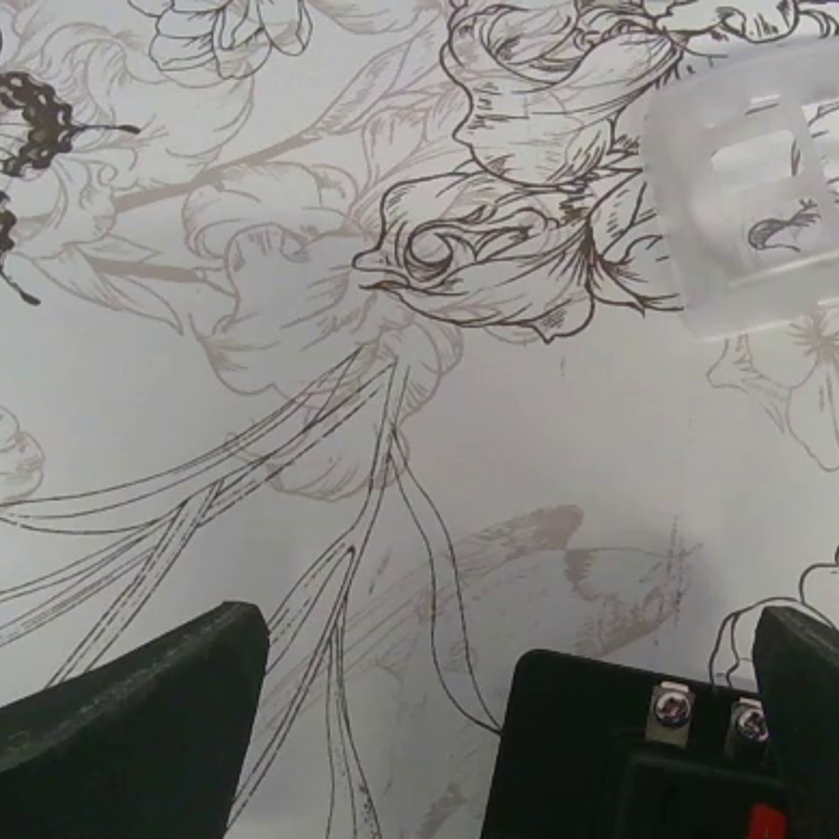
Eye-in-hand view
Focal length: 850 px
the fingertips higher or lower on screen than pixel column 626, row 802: higher
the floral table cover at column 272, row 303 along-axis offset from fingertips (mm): 71
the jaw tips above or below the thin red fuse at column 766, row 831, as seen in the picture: above
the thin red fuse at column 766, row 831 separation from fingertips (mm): 59
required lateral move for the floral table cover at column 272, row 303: left
